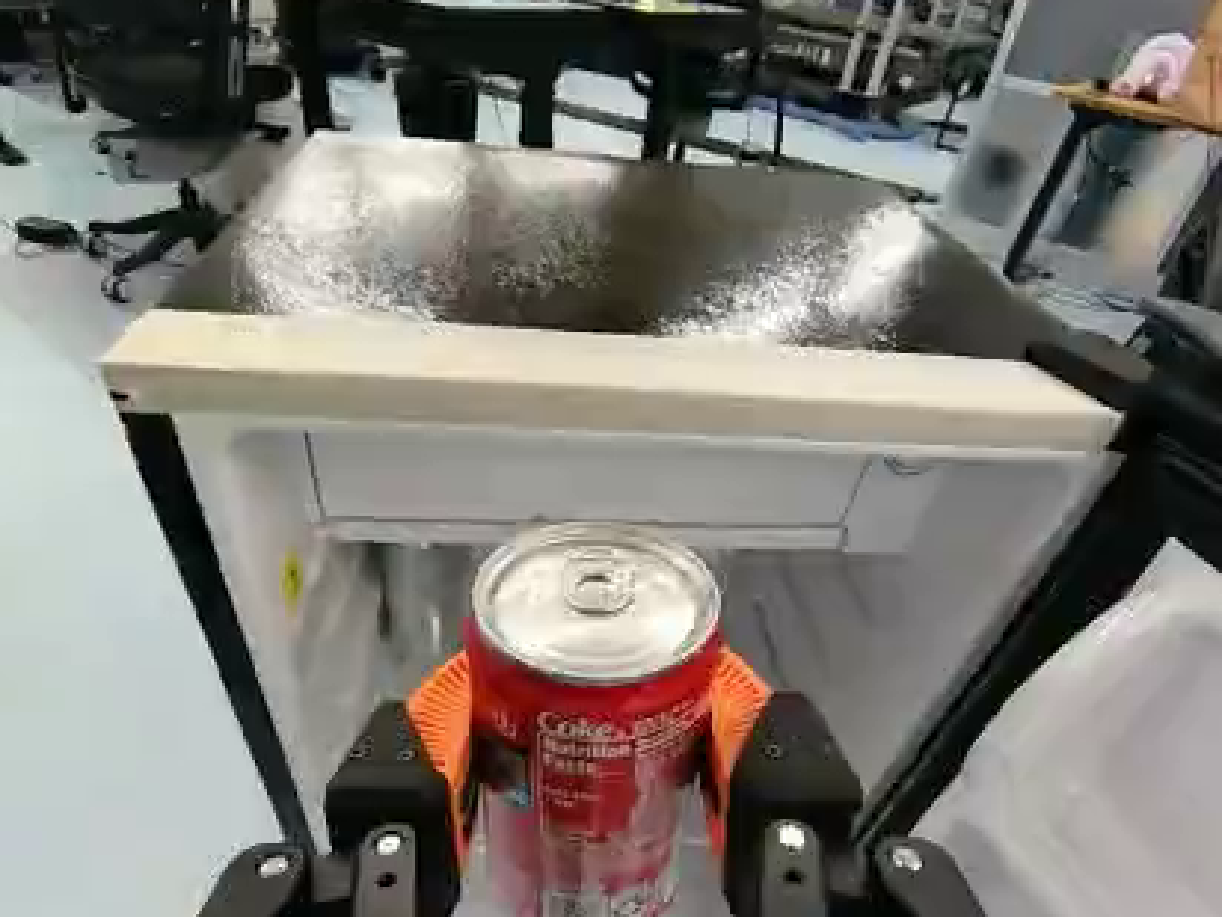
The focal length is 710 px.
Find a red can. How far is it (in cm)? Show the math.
Position in the image: (573, 820)
Edge pixels: (476, 734), (701, 734)
Size in the image = 701 - 476 = 225 px
True size ≈ 4.7 cm
Distance = focal length * true size / size in the image = 710 * 4.7 / 225 = 14.8 cm
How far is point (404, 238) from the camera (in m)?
0.39
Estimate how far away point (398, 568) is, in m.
0.61
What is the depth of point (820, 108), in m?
5.04
